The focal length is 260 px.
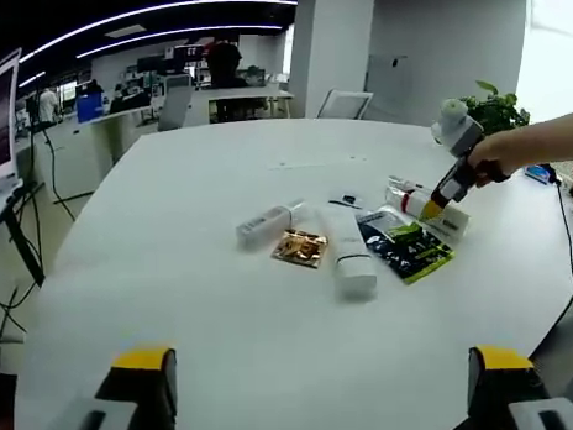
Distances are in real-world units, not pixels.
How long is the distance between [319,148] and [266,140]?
18.4 centimetres

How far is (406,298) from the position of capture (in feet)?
0.898

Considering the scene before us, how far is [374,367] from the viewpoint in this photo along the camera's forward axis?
20.2 centimetres

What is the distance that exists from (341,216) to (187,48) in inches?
208.06

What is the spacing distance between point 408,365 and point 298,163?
52.3 centimetres

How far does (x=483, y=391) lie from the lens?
5.6 cm

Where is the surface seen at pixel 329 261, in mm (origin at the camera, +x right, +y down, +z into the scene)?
(55, 61, 335)

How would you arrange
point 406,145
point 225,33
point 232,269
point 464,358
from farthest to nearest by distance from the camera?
1. point 225,33
2. point 406,145
3. point 232,269
4. point 464,358

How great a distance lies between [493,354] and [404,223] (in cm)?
35.7

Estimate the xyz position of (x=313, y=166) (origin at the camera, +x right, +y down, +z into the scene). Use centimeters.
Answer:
(6.3, -12.0, 62.9)

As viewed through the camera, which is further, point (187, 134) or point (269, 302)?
point (187, 134)

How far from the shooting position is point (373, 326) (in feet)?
0.797

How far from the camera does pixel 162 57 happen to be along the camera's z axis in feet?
13.888

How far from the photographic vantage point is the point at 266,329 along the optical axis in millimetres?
245

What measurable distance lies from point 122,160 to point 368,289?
2.692 feet

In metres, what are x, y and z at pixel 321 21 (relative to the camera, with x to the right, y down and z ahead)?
(0.293, -2.131, 2.269)

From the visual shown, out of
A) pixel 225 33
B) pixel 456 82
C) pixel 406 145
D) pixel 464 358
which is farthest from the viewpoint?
pixel 225 33

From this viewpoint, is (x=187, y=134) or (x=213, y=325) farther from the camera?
(x=187, y=134)

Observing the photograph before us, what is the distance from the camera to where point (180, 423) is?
0.501ft

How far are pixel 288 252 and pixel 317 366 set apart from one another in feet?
0.539

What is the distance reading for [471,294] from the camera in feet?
0.879

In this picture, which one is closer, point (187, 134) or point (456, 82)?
point (187, 134)

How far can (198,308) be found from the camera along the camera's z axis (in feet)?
0.867
